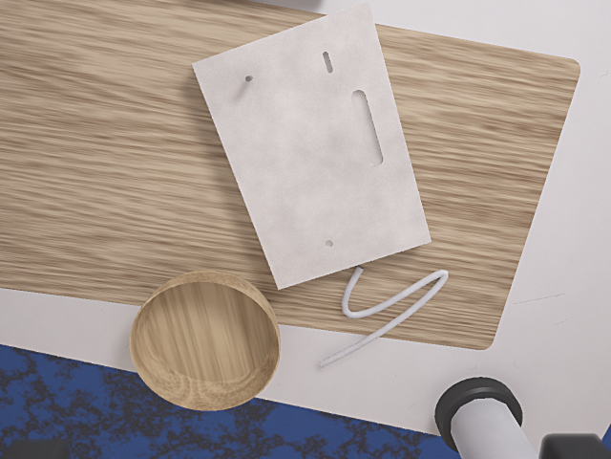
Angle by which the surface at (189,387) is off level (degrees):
78
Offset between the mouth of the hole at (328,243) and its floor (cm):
0.3
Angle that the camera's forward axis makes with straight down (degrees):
19
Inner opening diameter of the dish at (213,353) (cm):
13.8
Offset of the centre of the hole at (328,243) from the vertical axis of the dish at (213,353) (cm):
15.1
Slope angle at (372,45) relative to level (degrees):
0
